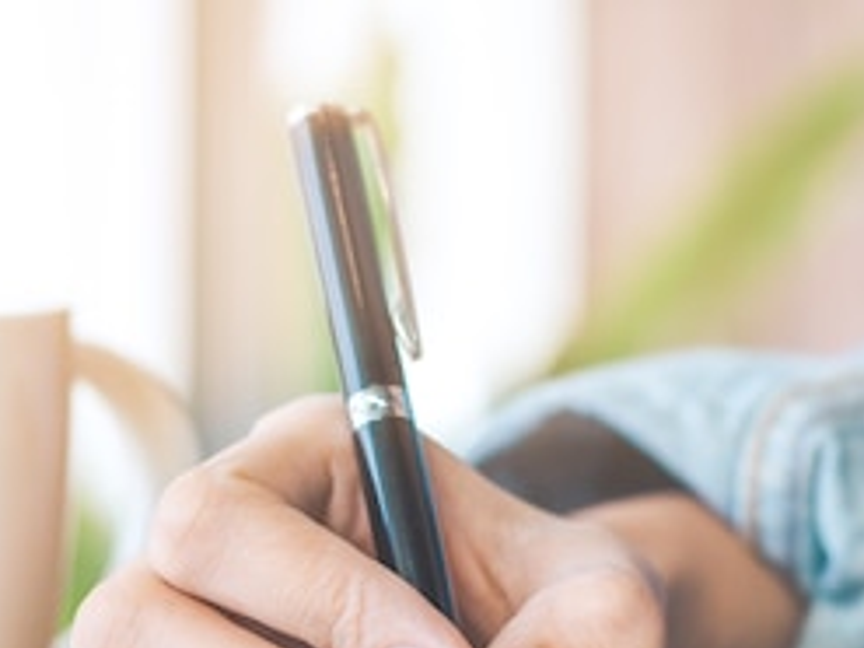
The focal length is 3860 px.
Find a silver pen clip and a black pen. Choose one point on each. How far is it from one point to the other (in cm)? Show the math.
Silver pen clip: pixel (390, 236), depth ≈ 56.4 cm
Black pen: pixel (386, 401), depth ≈ 55.5 cm
Difference in the image plane ≈ 2.5 cm
Depth difference = 56.4 - 55.5 = 0.9 cm
Distance = sqrt(difference in the image plane^2 + depth difference^2) = sqrt(2.5^2 + 0.9^2) = 2.7 cm
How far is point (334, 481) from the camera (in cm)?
58.3
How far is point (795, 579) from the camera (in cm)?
67.3
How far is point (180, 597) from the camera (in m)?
0.551
